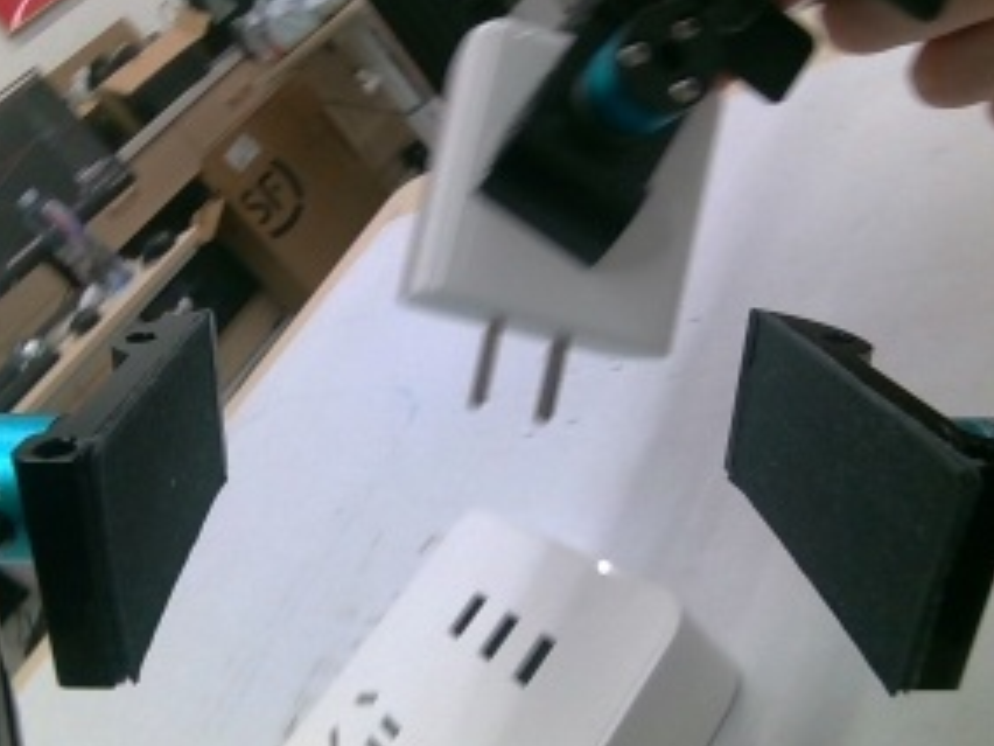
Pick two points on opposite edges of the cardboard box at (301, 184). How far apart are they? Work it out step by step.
True span ≈ 55.5 cm
Edges: (234, 248), (344, 145)
Span in pixels = sqrt((344 - 234)^2 + (248 - 145)^2) = 151 px
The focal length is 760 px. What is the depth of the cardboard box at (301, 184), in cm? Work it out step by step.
Distance = focal length * true span / span in pixels = 760 * 55.5 / 151 = 279.3 cm
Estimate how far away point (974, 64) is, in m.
0.152
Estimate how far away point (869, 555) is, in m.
0.080
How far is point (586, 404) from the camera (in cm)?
28.7
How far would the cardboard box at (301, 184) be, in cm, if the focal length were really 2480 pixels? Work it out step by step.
Distance = focal length * true span / span in pixels = 2480 * 55.5 / 151 = 911.5 cm
